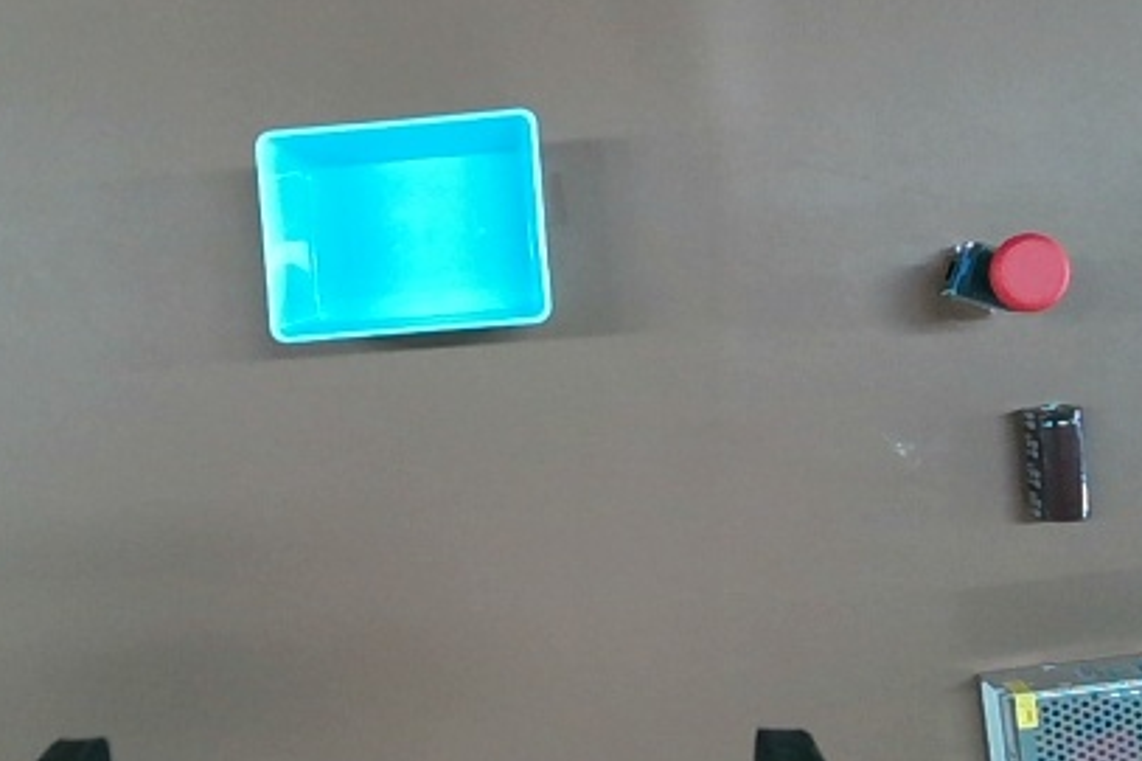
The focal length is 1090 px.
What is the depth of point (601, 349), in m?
0.620
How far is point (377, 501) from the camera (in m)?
0.628
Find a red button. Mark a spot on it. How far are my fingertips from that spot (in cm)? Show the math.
Where the fingertips would meet: pixel (440, 760), depth ≈ 16.4 cm
Red button: pixel (1033, 268), depth ≈ 53.2 cm
Forward = object depth - fingertip depth = 53.2 - 16.4 = 36.8 cm
Right of the fingertips ≈ 26.9 cm
Down from the fingertips ≈ -10.2 cm
Total distance = √(forward² + right² + down²) = √(36.8² + 26.9² + (-10.2)²) = 46.7 cm
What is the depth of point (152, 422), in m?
0.635
